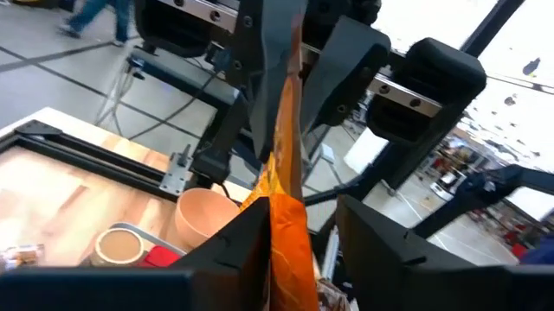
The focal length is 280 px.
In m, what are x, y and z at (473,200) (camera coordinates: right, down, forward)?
(0.449, 0.099, 0.644)

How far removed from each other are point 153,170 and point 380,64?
2.147 feet

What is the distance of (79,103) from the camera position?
218.4 cm

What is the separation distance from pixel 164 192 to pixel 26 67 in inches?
96.90

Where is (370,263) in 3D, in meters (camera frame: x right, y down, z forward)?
(0.025, 0.029, 0.076)

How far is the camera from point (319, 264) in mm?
757

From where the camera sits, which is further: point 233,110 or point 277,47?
point 233,110

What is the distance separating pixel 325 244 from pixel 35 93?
2360 millimetres

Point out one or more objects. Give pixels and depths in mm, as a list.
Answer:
- packet (286, 225): 85 mm

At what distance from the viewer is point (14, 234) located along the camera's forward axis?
0.415 meters

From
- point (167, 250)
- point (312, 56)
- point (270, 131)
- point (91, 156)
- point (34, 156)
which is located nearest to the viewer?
point (270, 131)

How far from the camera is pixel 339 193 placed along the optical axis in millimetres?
710

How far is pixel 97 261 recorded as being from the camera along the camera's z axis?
343mm

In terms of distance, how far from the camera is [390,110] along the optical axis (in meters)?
0.179

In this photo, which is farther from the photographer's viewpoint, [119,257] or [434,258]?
[119,257]

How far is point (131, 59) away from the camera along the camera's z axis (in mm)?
990

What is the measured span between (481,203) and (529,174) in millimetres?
108

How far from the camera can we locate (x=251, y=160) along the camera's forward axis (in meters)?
1.852
